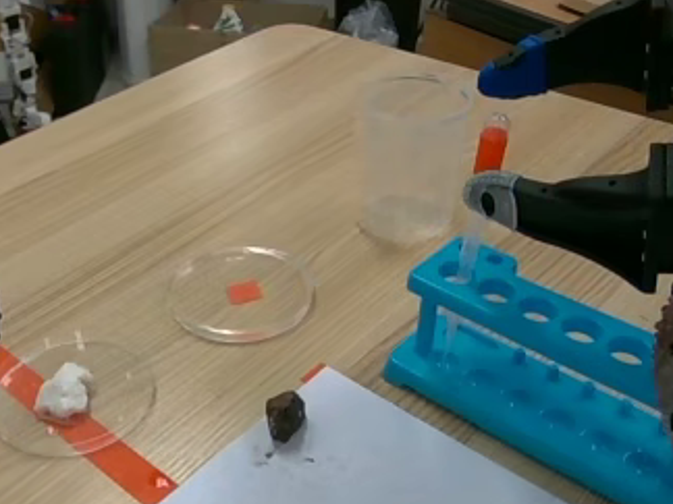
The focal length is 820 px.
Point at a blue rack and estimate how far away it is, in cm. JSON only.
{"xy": [561, 390], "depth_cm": 41.7}
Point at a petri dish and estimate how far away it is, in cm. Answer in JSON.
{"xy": [241, 295], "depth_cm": 51.8}
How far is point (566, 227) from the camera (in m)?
0.32
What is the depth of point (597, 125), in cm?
67.4
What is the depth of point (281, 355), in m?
0.47
